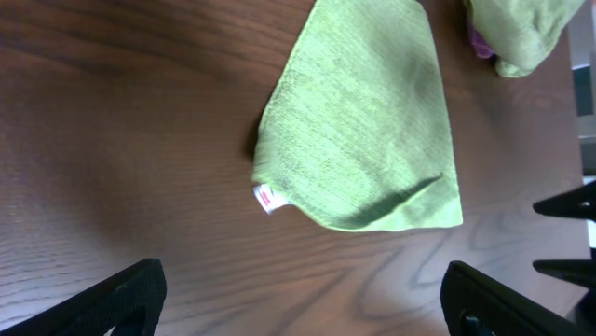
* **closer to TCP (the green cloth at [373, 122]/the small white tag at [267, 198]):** The small white tag
